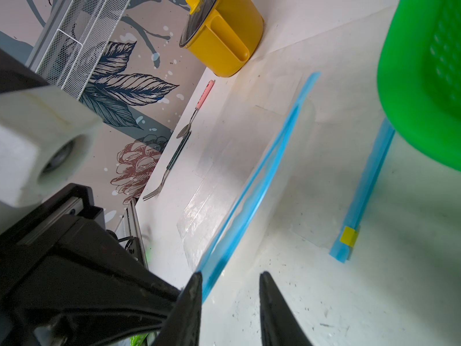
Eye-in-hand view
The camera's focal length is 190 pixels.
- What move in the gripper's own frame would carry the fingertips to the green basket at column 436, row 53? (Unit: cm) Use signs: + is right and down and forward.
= [11.3, -9.4, 6.1]
